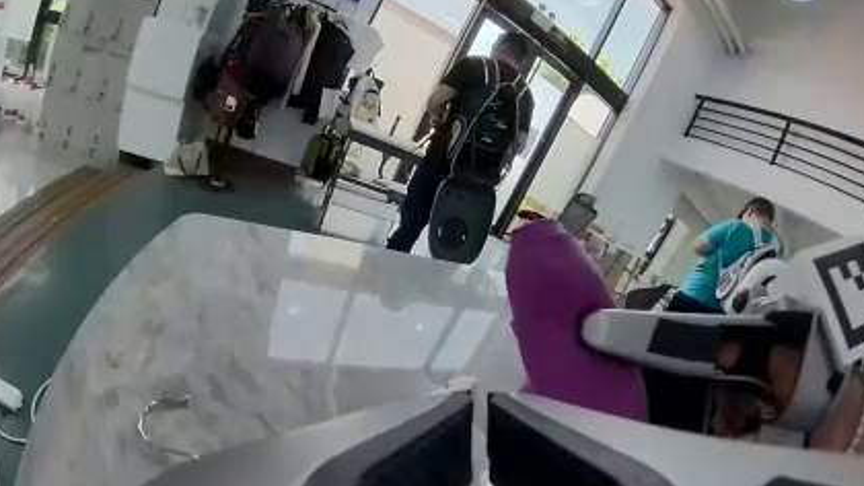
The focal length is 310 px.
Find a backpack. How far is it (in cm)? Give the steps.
Position in the image: (484, 128)
Endpoints: (475, 175), (497, 64)
Apparent size = √((497 − 475)² + (175 − 64)²) = 113 px
Physical size ≈ 53.4 cm
Distance from the camera = focal length × physical size / apparent size = 310 × 53.4 / 113 = 146.5 cm
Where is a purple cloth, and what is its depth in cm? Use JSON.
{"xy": [556, 287], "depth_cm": 18.7}
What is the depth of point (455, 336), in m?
0.440
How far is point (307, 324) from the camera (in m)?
0.320
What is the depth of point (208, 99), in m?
1.658
